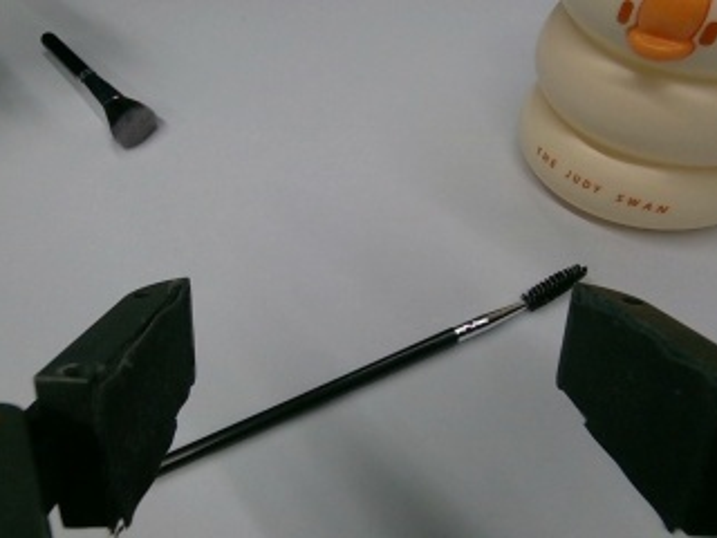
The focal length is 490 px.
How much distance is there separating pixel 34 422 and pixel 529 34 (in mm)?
321

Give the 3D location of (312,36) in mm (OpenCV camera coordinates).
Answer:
(-30, -151, 315)

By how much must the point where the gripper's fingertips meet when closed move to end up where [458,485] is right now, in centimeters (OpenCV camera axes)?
(2.8, 5.8, 3.4)

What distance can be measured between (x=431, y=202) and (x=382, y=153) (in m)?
0.041

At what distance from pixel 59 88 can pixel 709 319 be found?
0.364 metres

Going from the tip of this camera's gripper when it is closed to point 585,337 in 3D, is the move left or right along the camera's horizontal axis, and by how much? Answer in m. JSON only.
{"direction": "right", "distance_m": 0.039}

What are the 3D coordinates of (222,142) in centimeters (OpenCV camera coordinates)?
(-7.2, -6.7, 25.5)

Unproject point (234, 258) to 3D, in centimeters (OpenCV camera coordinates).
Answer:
(-5.3, -0.4, 20.5)

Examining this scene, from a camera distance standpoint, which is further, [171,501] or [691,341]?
[171,501]

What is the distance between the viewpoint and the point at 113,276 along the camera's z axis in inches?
8.02

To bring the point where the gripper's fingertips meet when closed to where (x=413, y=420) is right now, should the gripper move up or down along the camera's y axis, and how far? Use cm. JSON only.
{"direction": "down", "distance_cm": 4.3}

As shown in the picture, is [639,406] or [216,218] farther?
[216,218]

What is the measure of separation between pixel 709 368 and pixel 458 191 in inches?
6.33

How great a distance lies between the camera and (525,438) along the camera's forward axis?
154 millimetres

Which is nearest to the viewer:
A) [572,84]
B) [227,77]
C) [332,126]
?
[572,84]

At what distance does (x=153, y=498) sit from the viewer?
0.487ft

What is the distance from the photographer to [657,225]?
7.41 inches

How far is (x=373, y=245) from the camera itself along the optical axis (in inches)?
8.08

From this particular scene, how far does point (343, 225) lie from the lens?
213 mm

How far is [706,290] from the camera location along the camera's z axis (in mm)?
183

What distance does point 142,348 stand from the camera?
0.232 feet

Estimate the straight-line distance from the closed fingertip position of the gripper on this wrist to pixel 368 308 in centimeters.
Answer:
7.4

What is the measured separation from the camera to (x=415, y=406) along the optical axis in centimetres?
16.2

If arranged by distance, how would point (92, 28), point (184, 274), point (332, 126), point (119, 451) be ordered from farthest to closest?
1. point (92, 28)
2. point (332, 126)
3. point (184, 274)
4. point (119, 451)

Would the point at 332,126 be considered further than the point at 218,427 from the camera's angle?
Yes

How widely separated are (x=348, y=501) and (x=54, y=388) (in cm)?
10.8

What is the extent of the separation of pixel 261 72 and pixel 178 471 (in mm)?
233
